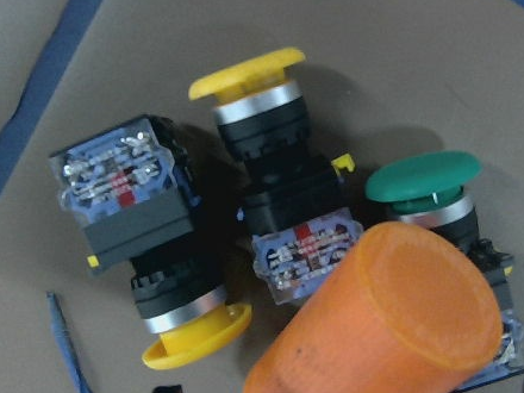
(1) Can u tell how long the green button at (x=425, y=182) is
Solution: Roughly 3.6 centimeters at its longest.
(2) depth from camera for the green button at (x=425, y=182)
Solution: That's 17.2 centimeters.
